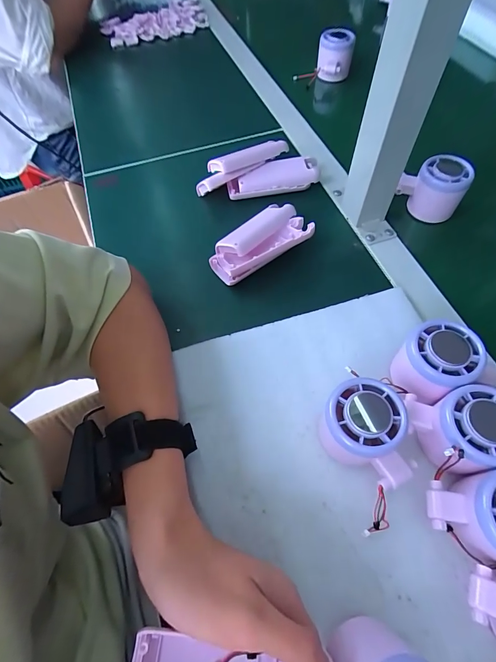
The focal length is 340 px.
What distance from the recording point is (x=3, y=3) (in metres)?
0.617

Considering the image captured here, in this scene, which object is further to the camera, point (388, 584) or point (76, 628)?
point (76, 628)

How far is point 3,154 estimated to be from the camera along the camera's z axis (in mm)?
883

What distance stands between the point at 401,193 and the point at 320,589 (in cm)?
41.1

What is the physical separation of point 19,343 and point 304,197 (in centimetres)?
37.4

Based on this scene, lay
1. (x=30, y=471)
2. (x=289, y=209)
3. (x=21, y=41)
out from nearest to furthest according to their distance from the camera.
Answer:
1. (x=30, y=471)
2. (x=289, y=209)
3. (x=21, y=41)

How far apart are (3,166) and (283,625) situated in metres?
1.160

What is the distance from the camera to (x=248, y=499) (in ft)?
0.856

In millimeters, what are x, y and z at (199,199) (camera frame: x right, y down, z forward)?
(-101, -271, 714)

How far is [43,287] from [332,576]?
11.29 inches

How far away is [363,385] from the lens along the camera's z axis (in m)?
0.249

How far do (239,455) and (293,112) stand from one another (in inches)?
26.09

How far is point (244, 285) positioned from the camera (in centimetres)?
96.1

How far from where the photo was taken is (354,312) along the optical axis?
1.133 feet

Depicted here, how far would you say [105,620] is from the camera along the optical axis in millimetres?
310

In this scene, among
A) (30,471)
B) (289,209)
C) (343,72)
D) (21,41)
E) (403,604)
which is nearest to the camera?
(403,604)

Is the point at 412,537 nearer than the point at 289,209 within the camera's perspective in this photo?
Yes

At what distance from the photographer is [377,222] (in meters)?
0.410

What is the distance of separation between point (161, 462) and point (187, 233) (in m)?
0.691

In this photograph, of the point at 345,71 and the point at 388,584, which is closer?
the point at 388,584

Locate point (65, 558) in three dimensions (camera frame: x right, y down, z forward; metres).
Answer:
(-0.176, 0.219, 0.326)

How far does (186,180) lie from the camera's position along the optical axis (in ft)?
2.201

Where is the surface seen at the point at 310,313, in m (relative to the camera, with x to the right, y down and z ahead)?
(0.062, -0.018, 0.342)
